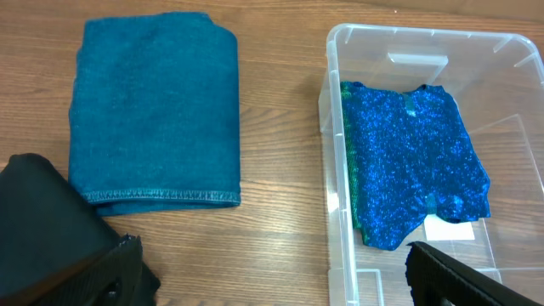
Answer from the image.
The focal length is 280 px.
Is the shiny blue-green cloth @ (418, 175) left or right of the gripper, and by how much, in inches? right 7.8 in
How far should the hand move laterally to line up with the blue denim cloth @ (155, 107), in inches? left 6.2 in
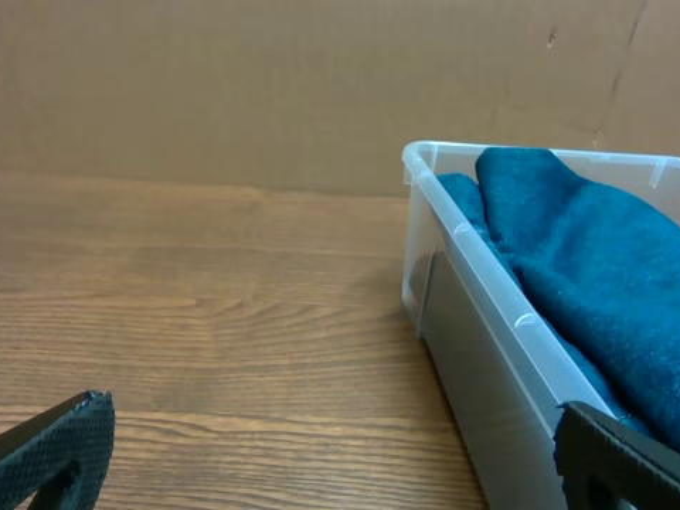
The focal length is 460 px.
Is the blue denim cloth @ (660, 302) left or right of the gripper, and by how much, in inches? right 6.3 in
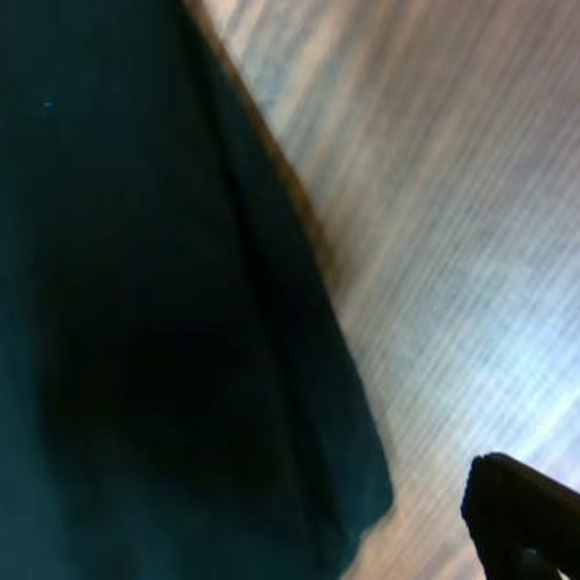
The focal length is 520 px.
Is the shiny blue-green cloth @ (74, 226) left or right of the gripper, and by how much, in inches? left 1.5 in
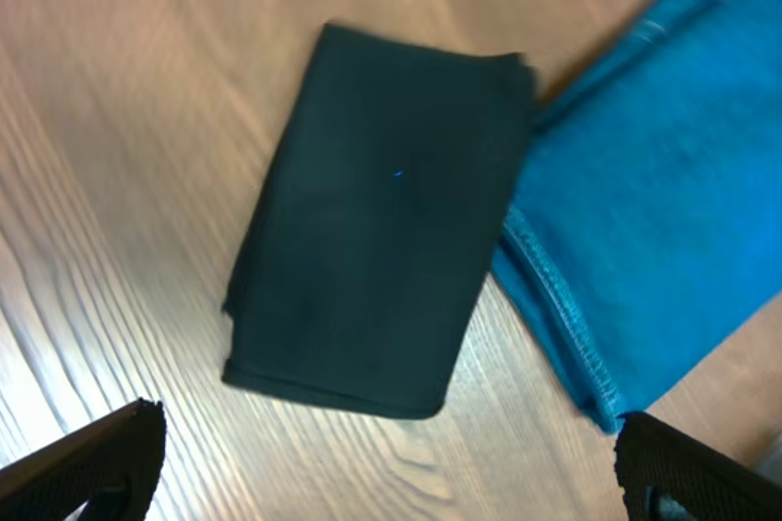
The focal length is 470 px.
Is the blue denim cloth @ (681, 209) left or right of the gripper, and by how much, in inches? right 8.0 in
